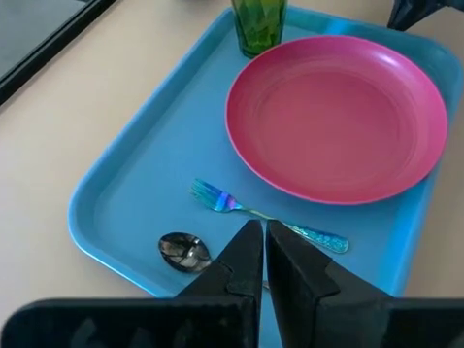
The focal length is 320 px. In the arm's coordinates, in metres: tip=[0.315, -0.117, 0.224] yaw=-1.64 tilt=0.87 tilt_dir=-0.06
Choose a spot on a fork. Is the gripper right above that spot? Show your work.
Fork: pixel (215, 198)
Going straight down, the gripper lands at: (249, 314)
Error right in the picture ≈ -0.035 m
Error up in the picture ≈ 0.121 m
Picture right, in the arm's axes = (cos(yaw), sin(yaw)) = (cos(-1.64), sin(-1.64)) = (-0.069, -0.998)
Picture up, in the arm's axes = (-sin(yaw), cos(yaw)) = (0.998, -0.069)
Move = error right * picture right + error up * picture up = -0.035 * (-0.069, -0.998) + 0.121 * (0.998, -0.069) = (0.123, 0.027) m
Target = tip + move = (0.315, -0.117) + (0.123, 0.027) = (0.438, -0.090) m
Distance to move = sqrt(0.123^2 + 0.027^2) = 0.126 m
Lined up (within 0.02 m)? 0.126 >= 0.02, so no
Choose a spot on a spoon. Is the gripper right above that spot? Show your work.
Spoon: pixel (183, 249)
Going straight down, the gripper lands at: (249, 314)
Error right in the picture ≈ -0.069 m
Error up in the picture ≈ 0.063 m
Picture right, in the arm's axes = (cos(yaw), sin(yaw)) = (cos(-1.64), sin(-1.64)) = (-0.069, -0.998)
Picture up, in the arm's axes = (-sin(yaw), cos(yaw)) = (0.998, -0.069)
Move = error right * picture right + error up * picture up = -0.069 * (-0.069, -0.998) + 0.063 * (0.998, -0.069) = (0.068, 0.065) m
Target = tip + move = (0.315, -0.117) + (0.068, 0.065) = (0.383, -0.052) m
Distance to move = sqrt(0.068^2 + 0.065^2) = 0.094 m
Lined up (within 0.02 m)? 0.094 >= 0.02, so no
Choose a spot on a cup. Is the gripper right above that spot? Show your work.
Cup: pixel (249, 16)
Going straight down, the gripper lands at: (249, 314)
Error right in the picture ≈ 0.006 m
Error up in the picture ≈ 0.342 m
Picture right, in the arm's axes = (cos(yaw), sin(yaw)) = (cos(-1.64), sin(-1.64)) = (-0.069, -0.998)
Picture up, in the arm's axes = (-sin(yaw), cos(yaw)) = (0.998, -0.069)
Move = error right * picture right + error up * picture up = 0.006 * (-0.069, -0.998) + 0.342 * (0.998, -0.069) = (0.341, -0.030) m
Target = tip + move = (0.315, -0.117) + (0.341, -0.030) = (0.656, -0.147) m
Distance to move = sqrt(0.341^2 + (-0.030)^2) = 0.342 m
Lined up (within 0.02 m)? 0.342 >= 0.02, so no
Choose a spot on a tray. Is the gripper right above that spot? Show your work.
Tray: pixel (133, 204)
Going straight down, the gripper lands at: (249, 314)
Error right in the picture ≈ -0.134 m
Error up in the picture ≈ 0.119 m
Picture right, in the arm's axes = (cos(yaw), sin(yaw)) = (cos(-1.64), sin(-1.64)) = (-0.069, -0.998)
Picture up, in the arm's axes = (-sin(yaw), cos(yaw)) = (0.998, -0.069)
Move = error right * picture right + error up * picture up = -0.134 * (-0.069, -0.998) + 0.119 * (0.998, -0.069) = (0.128, 0.126) m
Target = tip + move = (0.315, -0.117) + (0.128, 0.126) = (0.443, 0.009) m
Distance to move = sqrt(0.128^2 + 0.126^2) = 0.180 m
Lined up (within 0.02 m)? 0.180 >= 0.02, so no
